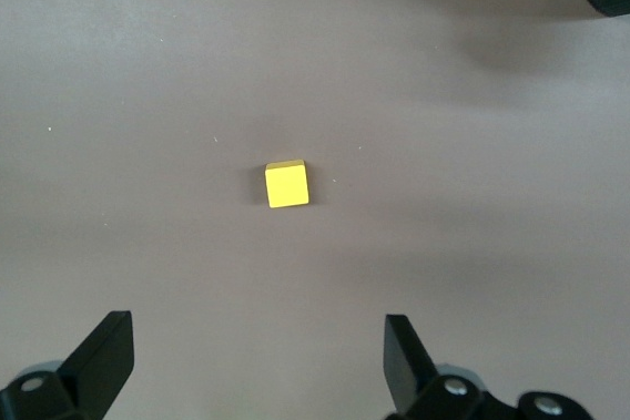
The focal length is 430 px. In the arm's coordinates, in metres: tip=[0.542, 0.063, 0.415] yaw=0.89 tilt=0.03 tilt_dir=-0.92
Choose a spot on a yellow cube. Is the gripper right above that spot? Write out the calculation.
Yellow cube: at (286, 183)
Going straight down, the gripper lands at: (281, 173)
Offset right in the image ≈ 0.006 m
Offset up in the image ≈ -0.013 m
Image right, in the arm's axes = (cos(yaw), sin(yaw)) = (cos(0.89), sin(0.89)) = (0.629, 0.777)
Image up, in the arm's axes = (-sin(yaw), cos(yaw)) = (-0.777, 0.629)
Move = offset right × image right + offset up × image up = 0.006 × (0.629, 0.777) + (-0.013) × (-0.777, 0.629) = (0.014, -0.004) m
New position = tip + move = (0.542, 0.063) + (0.014, -0.004) = (0.556, 0.059) m
Distance to move = √(0.014² + (-0.004)²) = 0.015 m
Lined up (within 0.02 m)? 0.015 < 0.02, so yes
